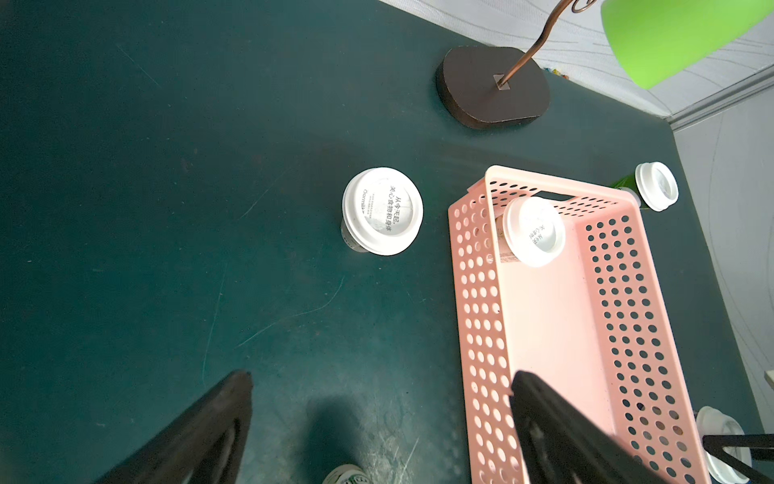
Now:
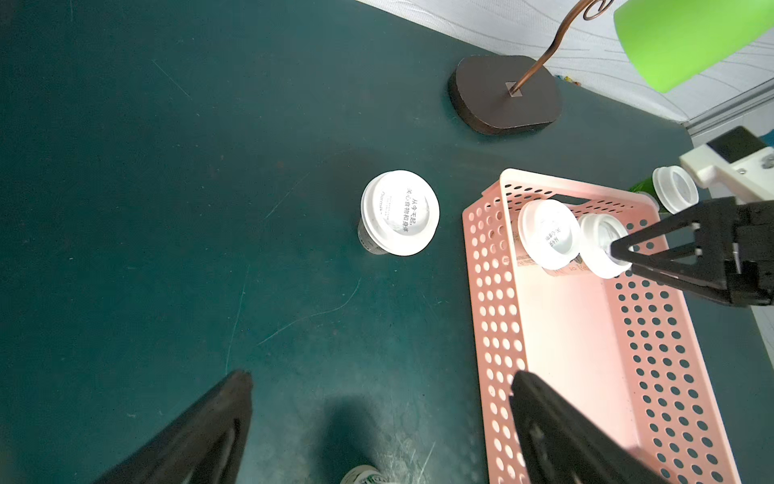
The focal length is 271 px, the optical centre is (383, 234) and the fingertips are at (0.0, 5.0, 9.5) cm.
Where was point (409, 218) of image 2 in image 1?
[393, 217]
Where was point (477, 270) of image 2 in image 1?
[461, 268]
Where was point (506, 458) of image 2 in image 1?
[487, 453]
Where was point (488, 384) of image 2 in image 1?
[471, 380]
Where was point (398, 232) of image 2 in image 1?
[381, 232]
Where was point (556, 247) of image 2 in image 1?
[539, 245]
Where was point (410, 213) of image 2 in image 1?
[393, 212]
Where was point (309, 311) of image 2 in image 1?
[291, 311]
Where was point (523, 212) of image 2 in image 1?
[508, 209]
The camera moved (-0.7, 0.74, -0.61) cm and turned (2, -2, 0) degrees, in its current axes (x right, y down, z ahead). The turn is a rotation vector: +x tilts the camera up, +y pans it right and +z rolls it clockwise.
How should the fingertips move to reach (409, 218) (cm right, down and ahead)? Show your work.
Same point in image 1: (393, 217)
Lens distortion: small
With the camera's turn undone = (393, 217) rotated by (-2, 2, 0) degrees = (402, 226)
Shift in y = 226 - 218 = 8 px, too small to triangulate
Depth by eye ≈ 24.5 cm
Right of the camera ≈ 2.4 cm
Down from the camera ≈ -1.3 cm
From the fingertips = (right, down, depth) - fingertips = (2.4, -1.3, 24.5) - (0.0, 5.0, 9.5) = (2.4, -6.3, 15.0) cm
Between the fingers? no
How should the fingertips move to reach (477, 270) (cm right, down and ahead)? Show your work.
Same point in image 1: (461, 268)
Lens distortion: small
With the camera's turn undone = (461, 268) rotated by (-2, 2, 0) degrees = (472, 278)
Shift in y = 278 - 270 = 8 px, too small to triangulate
Depth by eye ≈ 30.9 cm
Right of the camera ≈ 10.7 cm
Down from the camera ≈ 3.9 cm
From the fingertips = (right, down, depth) - fingertips = (10.7, 3.9, 30.9) - (0.0, 5.0, 9.5) = (10.7, -1.1, 21.4) cm
Between the fingers? no
